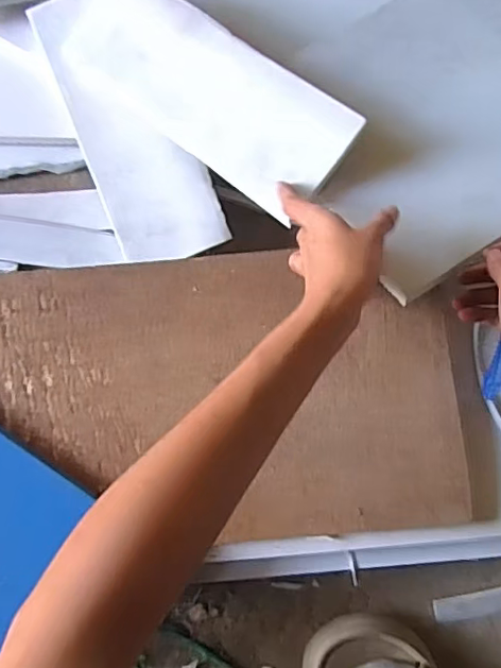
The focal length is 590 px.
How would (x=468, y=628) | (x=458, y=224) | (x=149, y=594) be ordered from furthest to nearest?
(x=468, y=628), (x=458, y=224), (x=149, y=594)

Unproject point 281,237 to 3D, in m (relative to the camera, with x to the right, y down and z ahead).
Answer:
(0.028, -0.086, 0.517)

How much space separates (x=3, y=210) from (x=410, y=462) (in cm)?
44.3

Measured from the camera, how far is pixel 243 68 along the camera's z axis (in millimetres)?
494

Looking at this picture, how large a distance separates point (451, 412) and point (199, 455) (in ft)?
0.797

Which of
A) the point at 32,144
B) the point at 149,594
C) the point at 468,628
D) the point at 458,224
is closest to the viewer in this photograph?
the point at 149,594

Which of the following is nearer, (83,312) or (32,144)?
(83,312)

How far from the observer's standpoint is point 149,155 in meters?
0.532

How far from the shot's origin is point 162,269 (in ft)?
1.623

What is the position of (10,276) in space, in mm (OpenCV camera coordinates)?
(-196, -48, 502)

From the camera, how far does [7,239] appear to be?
0.584m

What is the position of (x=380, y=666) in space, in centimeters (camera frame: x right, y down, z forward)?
(10.6, 26.7, 49.1)

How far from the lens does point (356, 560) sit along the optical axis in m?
0.481

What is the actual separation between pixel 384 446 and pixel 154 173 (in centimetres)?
31.0

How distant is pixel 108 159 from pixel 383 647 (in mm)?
482

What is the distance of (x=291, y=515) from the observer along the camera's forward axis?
463 mm

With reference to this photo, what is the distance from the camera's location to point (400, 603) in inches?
20.61

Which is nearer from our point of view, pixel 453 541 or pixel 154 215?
pixel 453 541

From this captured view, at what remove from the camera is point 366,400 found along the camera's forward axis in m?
0.466

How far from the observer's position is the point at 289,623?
523 millimetres

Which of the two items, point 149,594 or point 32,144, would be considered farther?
point 32,144

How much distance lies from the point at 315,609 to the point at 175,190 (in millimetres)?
388

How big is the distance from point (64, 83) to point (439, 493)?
0.495 m
